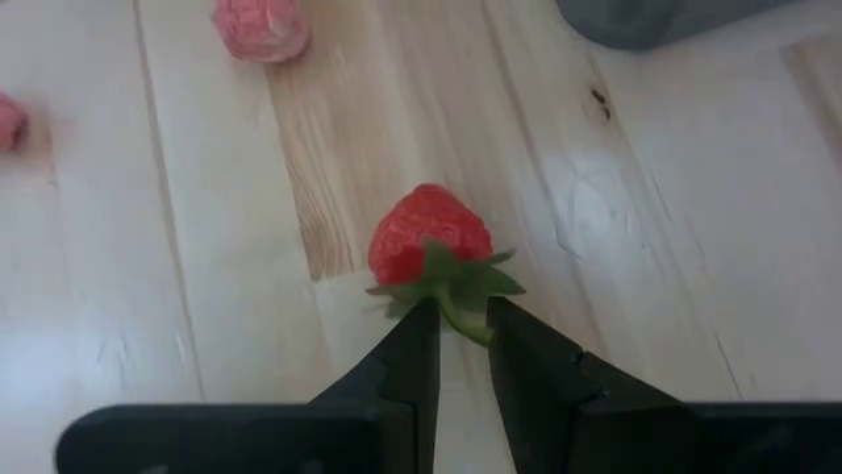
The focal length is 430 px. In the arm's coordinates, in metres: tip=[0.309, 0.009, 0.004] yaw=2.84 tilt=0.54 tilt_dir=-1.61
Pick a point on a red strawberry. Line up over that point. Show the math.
Red strawberry: pixel (424, 236)
Spot straight below the gripper: (465, 312)
Error right in the image ≈ -0.009 m
Error up in the image ≈ 0.019 m
Image right, in the arm's axes = (cos(yaw), sin(yaw)) = (cos(2.84), sin(2.84)) = (-0.955, 0.297)
Image up, in the arm's axes = (-sin(yaw), cos(yaw)) = (-0.297, -0.955)
Move = error right × image right + error up × image up = -0.009 × (-0.955, 0.297) + 0.019 × (-0.297, -0.955) = (0.003, -0.021) m
Goal = tip + move = (0.309, 0.009) + (0.003, -0.021) = (0.312, -0.012) m
Distance to move = √(0.003² + (-0.021)²) = 0.021 m
Lined up before moving (within 0.02 m)? 0.021 ≥ 0.02, so no
